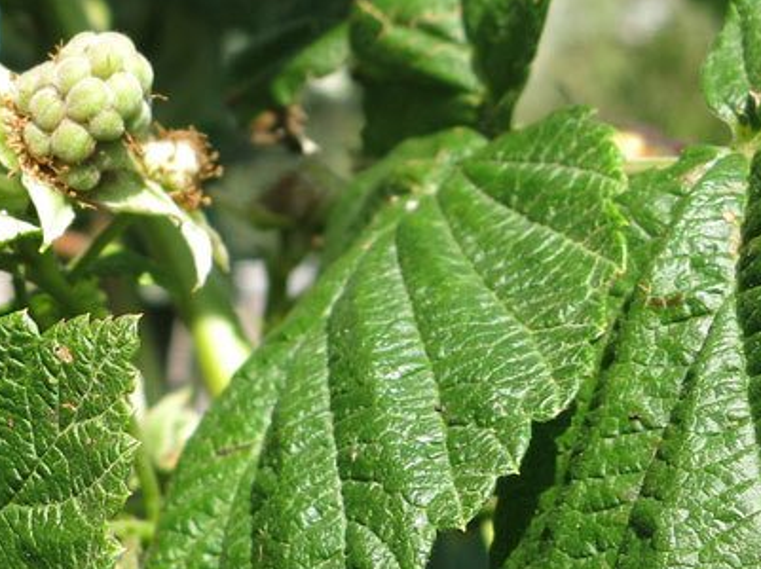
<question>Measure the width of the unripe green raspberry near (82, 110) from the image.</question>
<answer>11 mm</answer>
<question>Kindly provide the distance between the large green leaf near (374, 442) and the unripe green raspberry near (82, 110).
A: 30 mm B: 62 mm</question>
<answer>A</answer>
